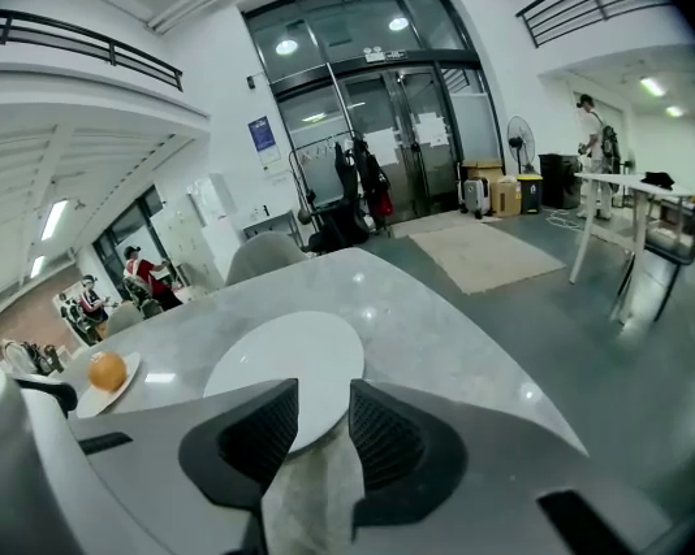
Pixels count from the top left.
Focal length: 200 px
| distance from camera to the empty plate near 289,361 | 18 cm |
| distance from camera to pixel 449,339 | 16 cm |
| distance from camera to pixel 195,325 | 29 cm |
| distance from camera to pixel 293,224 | 274 cm |
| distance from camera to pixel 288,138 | 246 cm |
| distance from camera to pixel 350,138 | 256 cm |
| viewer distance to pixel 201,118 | 190 cm |
